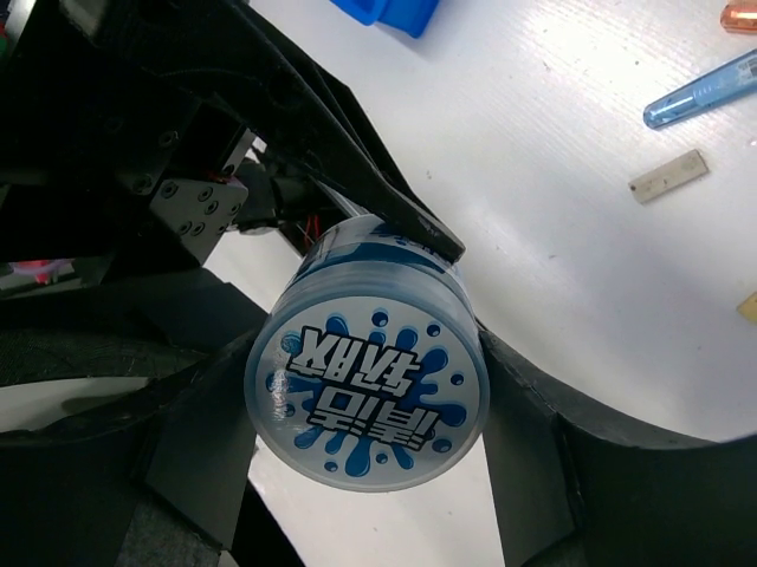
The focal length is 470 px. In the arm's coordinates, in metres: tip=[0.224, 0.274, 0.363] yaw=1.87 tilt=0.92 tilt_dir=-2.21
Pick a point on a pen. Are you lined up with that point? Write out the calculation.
Pen: at (731, 82)
Where the gripper would land if it went straight down: (370, 339)
Offset right in the image ≈ 0.070 m
Offset up in the image ≈ 0.129 m
Image right, in the arm's axes = (cos(yaw), sin(yaw)) = (cos(1.87), sin(1.87)) = (-0.295, 0.956)
Image up, in the arm's axes = (-sin(yaw), cos(yaw)) = (-0.956, -0.295)
Move = offset right × image right + offset up × image up = 0.070 × (-0.295, 0.956) + 0.129 × (-0.956, -0.295) = (-0.144, 0.029) m
Goal = tip + move = (0.224, 0.274) + (-0.144, 0.029) = (0.080, 0.303) m
Length of the move = √((-0.144)² + 0.029²) = 0.147 m
Lined up (within 0.02 m)? 0.147 ≥ 0.02, so no
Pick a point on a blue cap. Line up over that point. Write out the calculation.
Blue cap: at (414, 20)
Where the gripper would land if it went straight down: (370, 339)
Offset right in the image ≈ -0.203 m (as if seen from straight overhead; perspective puts the point's pixel right of the landing spot)
Offset up in the image ≈ 0.225 m
Image right, in the arm's axes = (cos(yaw), sin(yaw)) = (cos(1.87), sin(1.87)) = (-0.295, 0.956)
Image up, in the arm's axes = (-sin(yaw), cos(yaw)) = (-0.956, -0.295)
Move = offset right × image right + offset up × image up = -0.203 × (-0.295, 0.956) + 0.225 × (-0.956, -0.295) = (-0.155, -0.260) m
Goal = tip + move = (0.224, 0.274) + (-0.155, -0.260) = (0.069, 0.014) m
Length of the move = √((-0.155)² + (-0.260)²) = 0.303 m
Lined up before moving (within 0.02 m)? 0.303 ≥ 0.02, so no
